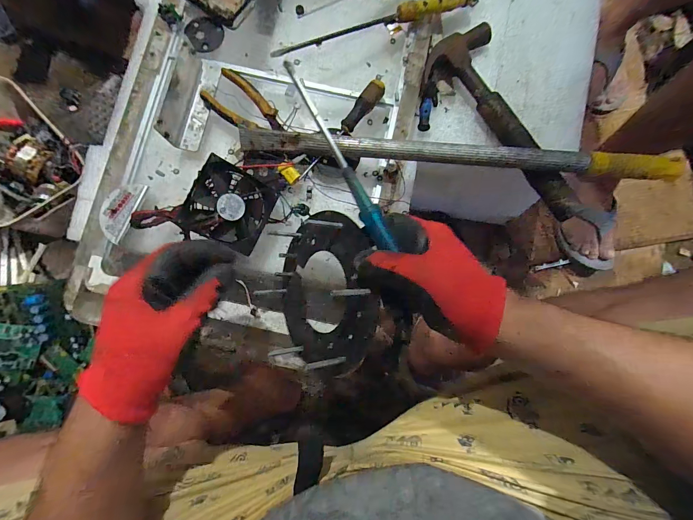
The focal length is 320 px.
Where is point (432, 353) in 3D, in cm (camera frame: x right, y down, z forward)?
(16.1, 17.6, 59.4)

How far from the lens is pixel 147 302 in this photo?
0.784ft

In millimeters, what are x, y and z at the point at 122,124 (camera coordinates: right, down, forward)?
(-312, -189, 442)

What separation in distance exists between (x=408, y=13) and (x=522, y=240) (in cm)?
50.0

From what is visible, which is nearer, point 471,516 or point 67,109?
point 471,516

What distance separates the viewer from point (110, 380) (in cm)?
22.5

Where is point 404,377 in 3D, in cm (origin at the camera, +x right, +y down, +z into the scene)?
(12.6, 25.2, 68.3)

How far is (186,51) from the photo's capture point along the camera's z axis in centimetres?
41.1

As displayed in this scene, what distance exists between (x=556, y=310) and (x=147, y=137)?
534 millimetres

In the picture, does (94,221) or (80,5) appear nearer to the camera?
(94,221)

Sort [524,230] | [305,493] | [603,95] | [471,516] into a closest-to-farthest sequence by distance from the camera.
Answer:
1. [471,516]
2. [305,493]
3. [524,230]
4. [603,95]

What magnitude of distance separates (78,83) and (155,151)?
526 millimetres

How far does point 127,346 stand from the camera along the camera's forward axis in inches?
8.99

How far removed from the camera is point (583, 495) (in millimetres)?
279

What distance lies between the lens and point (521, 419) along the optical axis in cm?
32.3

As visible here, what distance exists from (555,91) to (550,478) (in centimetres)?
47.2

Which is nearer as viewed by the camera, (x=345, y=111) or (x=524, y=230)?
(x=345, y=111)

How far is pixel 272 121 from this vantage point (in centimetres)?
44.2

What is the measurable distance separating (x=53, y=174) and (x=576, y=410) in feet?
2.95

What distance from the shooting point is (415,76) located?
461 mm

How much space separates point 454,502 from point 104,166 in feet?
1.84

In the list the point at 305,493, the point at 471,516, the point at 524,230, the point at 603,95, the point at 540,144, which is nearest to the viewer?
the point at 471,516

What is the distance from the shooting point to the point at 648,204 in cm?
74.2
